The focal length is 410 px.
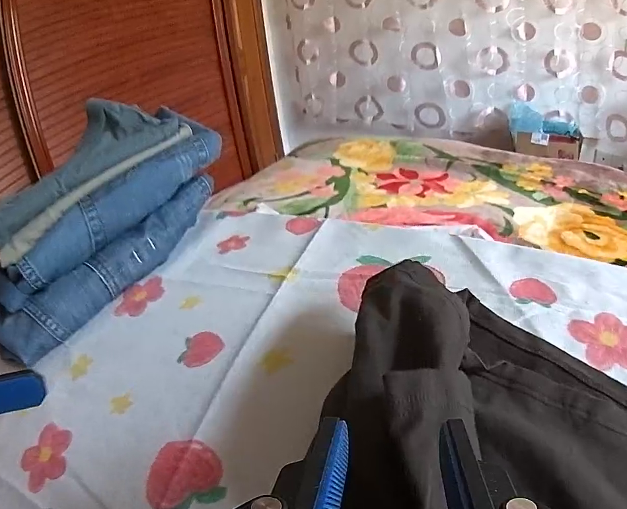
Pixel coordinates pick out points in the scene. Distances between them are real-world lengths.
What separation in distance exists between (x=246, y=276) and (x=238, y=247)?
0.06 meters

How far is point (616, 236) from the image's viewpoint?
77.3 centimetres

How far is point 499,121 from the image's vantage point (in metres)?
1.76

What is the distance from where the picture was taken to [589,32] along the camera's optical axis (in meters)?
1.34

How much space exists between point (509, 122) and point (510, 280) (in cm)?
172.7

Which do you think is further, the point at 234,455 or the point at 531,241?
the point at 531,241

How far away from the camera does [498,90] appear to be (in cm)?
170.2

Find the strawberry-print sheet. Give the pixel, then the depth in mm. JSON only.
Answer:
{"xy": [238, 354], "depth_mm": 283}

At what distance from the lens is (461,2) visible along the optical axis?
61.55 inches

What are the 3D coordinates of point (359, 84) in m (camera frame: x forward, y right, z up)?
(2.023, 0.201, 0.882)

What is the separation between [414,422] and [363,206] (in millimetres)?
874

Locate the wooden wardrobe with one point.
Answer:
[86,10]

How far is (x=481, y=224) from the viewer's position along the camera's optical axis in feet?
2.85

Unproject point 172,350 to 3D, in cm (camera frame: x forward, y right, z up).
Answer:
(30.2, -11.0, -6.8)

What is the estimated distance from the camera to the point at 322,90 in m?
2.14

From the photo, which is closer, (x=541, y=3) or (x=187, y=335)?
(x=187, y=335)

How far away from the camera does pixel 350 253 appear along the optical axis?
1.193ft

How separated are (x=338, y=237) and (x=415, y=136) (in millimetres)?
1791

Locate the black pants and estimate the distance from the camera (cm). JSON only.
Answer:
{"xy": [581, 440], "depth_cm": 14.9}

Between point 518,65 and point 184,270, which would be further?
point 518,65
